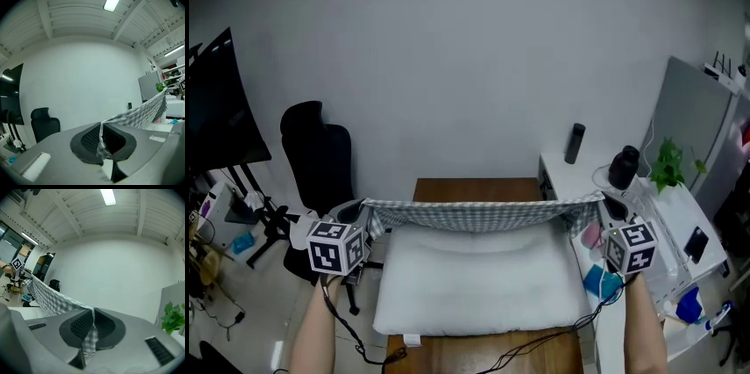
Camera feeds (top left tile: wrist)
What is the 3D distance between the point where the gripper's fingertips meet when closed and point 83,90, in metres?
0.737

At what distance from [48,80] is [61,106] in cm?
45.6

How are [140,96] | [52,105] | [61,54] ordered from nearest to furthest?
[52,105] → [61,54] → [140,96]

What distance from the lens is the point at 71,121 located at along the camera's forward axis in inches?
28.83

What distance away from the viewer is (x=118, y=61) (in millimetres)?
1028

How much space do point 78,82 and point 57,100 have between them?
420mm

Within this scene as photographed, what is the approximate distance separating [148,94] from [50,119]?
1817 millimetres

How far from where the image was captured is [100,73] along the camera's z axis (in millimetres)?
907

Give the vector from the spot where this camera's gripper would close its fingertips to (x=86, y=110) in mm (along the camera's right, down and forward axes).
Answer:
(-112, 206, 686)

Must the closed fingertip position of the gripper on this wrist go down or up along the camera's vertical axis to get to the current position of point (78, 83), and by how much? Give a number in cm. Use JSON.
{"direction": "up", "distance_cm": 19.0}

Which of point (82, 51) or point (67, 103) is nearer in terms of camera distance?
point (67, 103)

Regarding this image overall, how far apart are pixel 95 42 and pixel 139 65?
4.450 ft

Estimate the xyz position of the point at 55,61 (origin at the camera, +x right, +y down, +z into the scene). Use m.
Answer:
(-0.653, -0.525, 0.798)

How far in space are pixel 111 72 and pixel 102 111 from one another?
28.22 inches

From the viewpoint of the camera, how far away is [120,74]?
989 mm

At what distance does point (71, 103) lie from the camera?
0.770 m

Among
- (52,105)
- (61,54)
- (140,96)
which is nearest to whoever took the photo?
(52,105)

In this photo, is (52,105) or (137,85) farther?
(137,85)

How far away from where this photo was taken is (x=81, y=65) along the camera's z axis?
86.8 centimetres

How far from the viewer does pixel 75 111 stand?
76.4cm

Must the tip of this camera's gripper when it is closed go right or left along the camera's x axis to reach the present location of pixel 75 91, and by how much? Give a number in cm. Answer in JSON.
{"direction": "left", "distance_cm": 27.6}

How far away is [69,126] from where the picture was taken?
2.351 ft

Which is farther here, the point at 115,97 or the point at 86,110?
the point at 115,97

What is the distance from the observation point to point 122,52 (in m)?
1.101

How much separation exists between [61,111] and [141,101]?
165.4 centimetres

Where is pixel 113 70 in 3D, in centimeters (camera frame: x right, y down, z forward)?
(40.4, -43.0, 96.8)

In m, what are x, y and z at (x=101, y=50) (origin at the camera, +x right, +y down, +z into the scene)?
(0.176, -0.908, 0.992)
